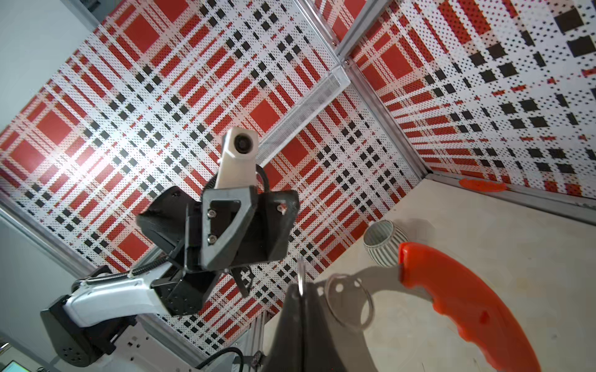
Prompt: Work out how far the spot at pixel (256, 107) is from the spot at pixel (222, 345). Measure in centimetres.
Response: about 82.0 cm

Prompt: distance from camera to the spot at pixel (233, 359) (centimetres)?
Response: about 67.8 cm

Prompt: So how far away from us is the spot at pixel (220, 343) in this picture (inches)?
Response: about 30.7 in

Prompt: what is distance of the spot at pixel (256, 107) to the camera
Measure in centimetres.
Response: about 65.6 cm

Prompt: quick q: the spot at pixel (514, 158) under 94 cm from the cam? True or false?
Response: true

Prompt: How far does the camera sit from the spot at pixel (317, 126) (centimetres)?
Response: about 68.5 cm

